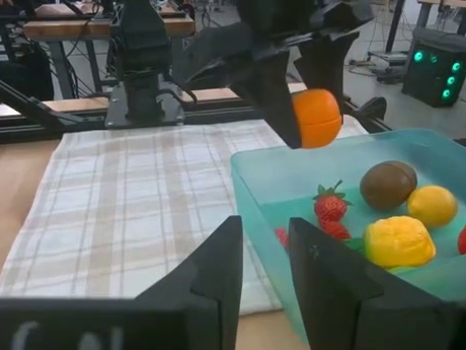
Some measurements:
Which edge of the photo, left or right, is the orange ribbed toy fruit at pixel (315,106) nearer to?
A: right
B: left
A
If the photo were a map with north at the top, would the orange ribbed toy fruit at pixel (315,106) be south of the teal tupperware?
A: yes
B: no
B
